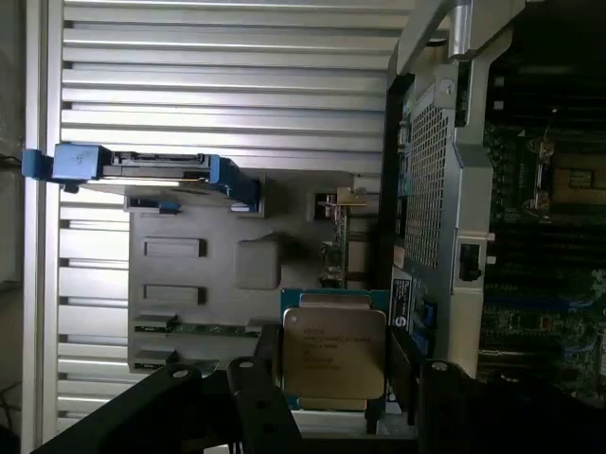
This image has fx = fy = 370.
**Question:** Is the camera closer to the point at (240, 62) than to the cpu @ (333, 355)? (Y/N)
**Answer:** N.

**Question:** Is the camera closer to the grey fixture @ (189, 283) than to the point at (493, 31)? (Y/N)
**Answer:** N.

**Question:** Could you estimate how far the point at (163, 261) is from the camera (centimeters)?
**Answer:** Close to 36.2 cm.

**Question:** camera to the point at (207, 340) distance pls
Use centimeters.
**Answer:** Roughly 34.5 cm from the viewpoint.

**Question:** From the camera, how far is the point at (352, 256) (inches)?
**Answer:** It's about 14.4 in away.

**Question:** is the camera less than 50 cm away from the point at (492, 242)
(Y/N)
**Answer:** Y.

